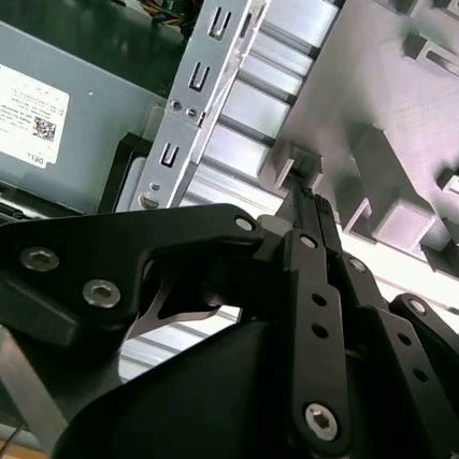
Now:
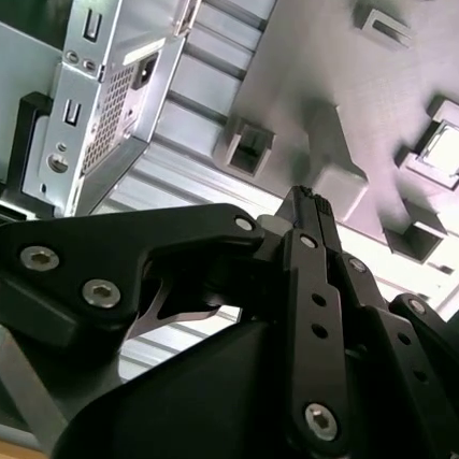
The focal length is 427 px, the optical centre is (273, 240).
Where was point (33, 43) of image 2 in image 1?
[132, 89]
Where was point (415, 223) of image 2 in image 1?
[458, 242]
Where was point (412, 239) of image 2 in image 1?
[451, 257]
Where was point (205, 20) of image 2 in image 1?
[260, 48]
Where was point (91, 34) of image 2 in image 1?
[197, 85]
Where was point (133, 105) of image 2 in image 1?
hidden
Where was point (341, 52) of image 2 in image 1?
[390, 78]
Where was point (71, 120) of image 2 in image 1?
[167, 162]
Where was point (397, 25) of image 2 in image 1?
[446, 54]
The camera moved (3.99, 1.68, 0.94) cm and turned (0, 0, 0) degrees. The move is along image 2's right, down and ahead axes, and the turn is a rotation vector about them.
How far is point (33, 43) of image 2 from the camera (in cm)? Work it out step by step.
In image 1: (132, 89)
Lens distortion: small
With the camera's turn undone = (132, 89) rotated by (0, 0, 0) degrees = (132, 89)
Parallax in x = 132 - 33 = 99 px
Pixels from centre = 132 - 273 = -141 px
Depth = (focal length × move right - pixels from centre × move ahead) / parallax = (427 × 3.99 - (-141) × 0.94) / 99 = (1703.73 - (-132.54)) / 99 = 1836.27 / 99 = 18.5 cm
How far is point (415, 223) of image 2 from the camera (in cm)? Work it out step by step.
In image 1: (458, 242)
Lens distortion: small
With the camera's turn undone = (458, 242) rotated by (0, 0, 0) degrees = (458, 242)
Parallax in x = 458 - 415 = 43 px
Pixels from centre = 458 - 273 = 185 px
Depth = (focal length × move right - pixels from centre × move ahead) / parallax = (427 × 3.99 - 185 × 0.94) / 43 = (1703.73 - 173.9) / 43 = 1529.83 / 43 = 35.6 cm
